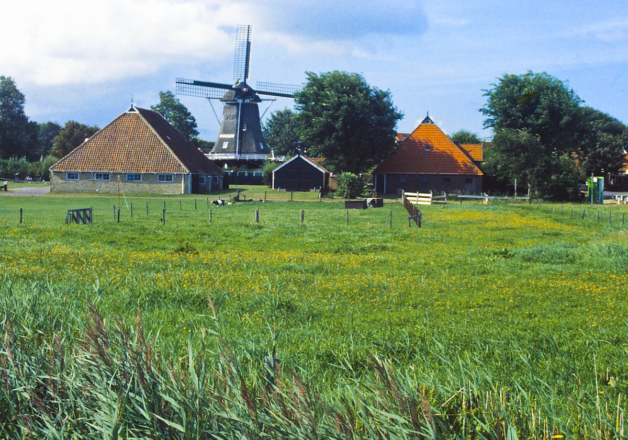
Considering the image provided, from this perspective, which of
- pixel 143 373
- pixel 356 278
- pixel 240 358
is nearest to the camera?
pixel 143 373

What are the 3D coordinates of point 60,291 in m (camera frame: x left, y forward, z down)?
(3.63, 8.13, 1.03)

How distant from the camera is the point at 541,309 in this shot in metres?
9.79

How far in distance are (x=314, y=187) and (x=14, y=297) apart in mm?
59102

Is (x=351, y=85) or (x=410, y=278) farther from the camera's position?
(x=351, y=85)

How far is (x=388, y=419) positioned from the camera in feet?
10.6

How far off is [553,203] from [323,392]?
50508mm

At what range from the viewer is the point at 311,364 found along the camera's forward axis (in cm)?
609

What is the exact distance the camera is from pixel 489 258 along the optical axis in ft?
53.1

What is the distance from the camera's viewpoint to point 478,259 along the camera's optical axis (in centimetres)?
1591

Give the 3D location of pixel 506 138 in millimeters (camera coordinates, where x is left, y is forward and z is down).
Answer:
(-17872, 52469, -7517)

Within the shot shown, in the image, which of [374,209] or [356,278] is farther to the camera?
[374,209]

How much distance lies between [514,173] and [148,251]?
44.4 m

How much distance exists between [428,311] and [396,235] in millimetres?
12562

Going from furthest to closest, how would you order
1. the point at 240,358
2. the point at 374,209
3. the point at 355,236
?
the point at 374,209, the point at 355,236, the point at 240,358

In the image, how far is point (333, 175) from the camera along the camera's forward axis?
69.5m

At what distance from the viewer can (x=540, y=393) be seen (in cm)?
468

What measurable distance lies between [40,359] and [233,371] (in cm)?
161

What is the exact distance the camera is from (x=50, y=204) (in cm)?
4306

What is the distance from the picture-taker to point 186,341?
22.3ft

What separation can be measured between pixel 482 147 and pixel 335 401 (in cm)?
7156

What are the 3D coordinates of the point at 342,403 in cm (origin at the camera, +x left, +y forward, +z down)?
(-18, 361, 117)

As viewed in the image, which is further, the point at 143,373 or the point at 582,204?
the point at 582,204
